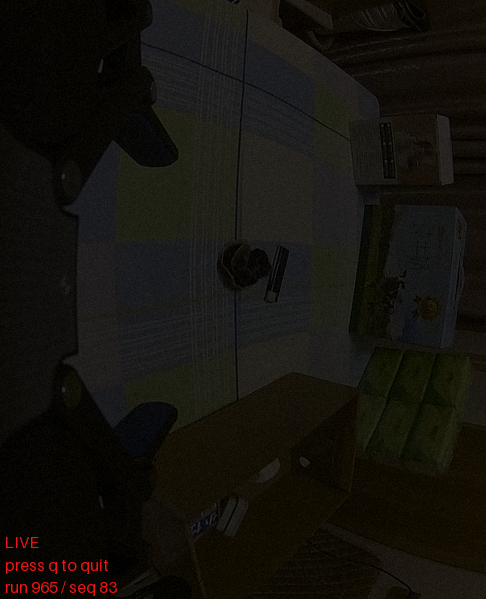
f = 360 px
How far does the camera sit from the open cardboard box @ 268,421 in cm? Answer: ~43.1 cm.
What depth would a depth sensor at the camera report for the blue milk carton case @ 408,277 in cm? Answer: ~63.6 cm.
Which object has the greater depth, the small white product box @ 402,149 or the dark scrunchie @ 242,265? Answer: The small white product box.
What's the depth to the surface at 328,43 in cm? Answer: ~136.6 cm.
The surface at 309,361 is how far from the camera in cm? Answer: ~62.7 cm.
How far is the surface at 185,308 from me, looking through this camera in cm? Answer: ~41.3 cm.
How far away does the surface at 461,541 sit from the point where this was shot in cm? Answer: ~69.0 cm.
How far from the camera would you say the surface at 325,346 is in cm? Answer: ~66.0 cm.
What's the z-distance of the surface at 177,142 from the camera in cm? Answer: ~37.0 cm.
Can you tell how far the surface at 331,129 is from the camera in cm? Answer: ~58.5 cm.
